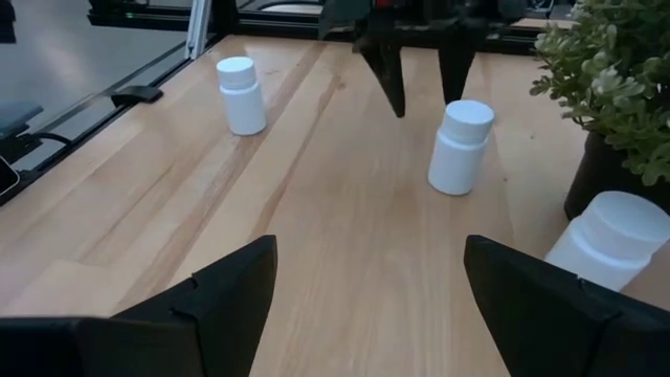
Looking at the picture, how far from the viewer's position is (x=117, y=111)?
1.338 ft

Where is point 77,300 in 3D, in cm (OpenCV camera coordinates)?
(-17.2, 7.3, 22.4)

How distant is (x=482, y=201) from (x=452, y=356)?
0.447 feet

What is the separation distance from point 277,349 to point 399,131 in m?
0.25

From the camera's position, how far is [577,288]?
6.8cm

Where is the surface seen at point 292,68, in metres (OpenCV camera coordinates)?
(-0.064, -0.174, 0.486)

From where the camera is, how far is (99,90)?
458mm

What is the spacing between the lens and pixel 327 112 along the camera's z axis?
395mm

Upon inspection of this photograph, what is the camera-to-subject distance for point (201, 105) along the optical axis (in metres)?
0.41

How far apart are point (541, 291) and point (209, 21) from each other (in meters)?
0.63

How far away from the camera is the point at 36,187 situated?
0.31m

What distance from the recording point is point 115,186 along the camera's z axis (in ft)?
1.00

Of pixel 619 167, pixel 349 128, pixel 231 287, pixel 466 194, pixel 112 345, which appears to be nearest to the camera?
pixel 112 345

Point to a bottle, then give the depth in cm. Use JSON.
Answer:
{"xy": [459, 147], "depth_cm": 25.8}

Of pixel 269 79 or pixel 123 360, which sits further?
pixel 269 79

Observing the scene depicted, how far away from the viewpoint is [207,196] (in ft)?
0.97

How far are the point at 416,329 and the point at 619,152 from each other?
0.543 feet

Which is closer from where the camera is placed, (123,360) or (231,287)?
(123,360)
